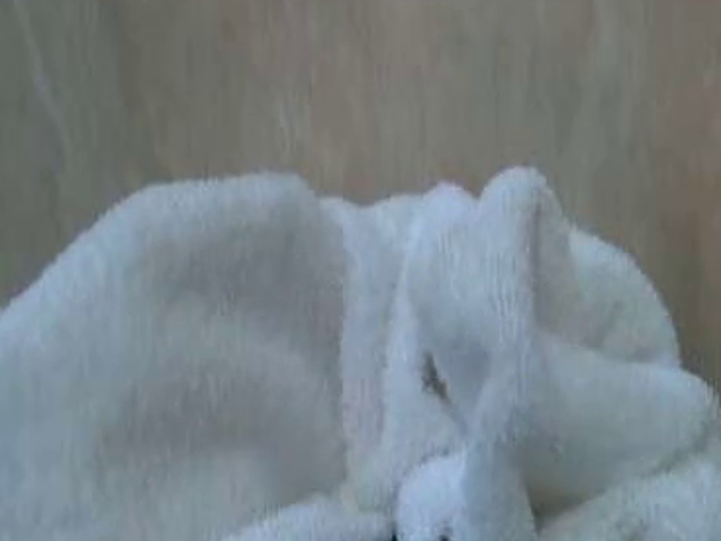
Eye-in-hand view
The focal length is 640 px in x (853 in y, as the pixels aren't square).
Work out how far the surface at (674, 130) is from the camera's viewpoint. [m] Along the camera's viewing axis, the surface at (674, 130) is 0.236 metres out.
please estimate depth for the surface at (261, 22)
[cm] In camera coordinates, the surface at (261, 22) has a depth of 24.5 centimetres.
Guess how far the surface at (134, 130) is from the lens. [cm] The surface at (134, 130) sits 26.7 centimetres from the camera.
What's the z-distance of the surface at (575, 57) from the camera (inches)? The estimated depth of the surface at (575, 57) from the camera is 9.2 inches.
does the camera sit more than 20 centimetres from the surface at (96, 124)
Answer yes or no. yes
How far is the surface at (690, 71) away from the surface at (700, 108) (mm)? From the surface at (690, 71) to the surface at (700, 108) it is 11 millimetres.
